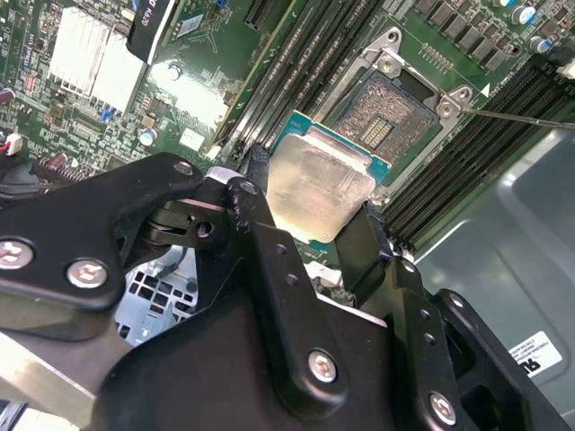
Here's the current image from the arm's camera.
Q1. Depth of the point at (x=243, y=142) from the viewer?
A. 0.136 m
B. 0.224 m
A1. B

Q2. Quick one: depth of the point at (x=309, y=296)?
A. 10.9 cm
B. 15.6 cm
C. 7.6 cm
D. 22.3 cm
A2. C

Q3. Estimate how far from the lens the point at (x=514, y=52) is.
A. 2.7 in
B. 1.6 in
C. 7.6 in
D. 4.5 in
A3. C

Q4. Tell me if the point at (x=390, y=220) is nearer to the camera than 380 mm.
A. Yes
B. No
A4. A

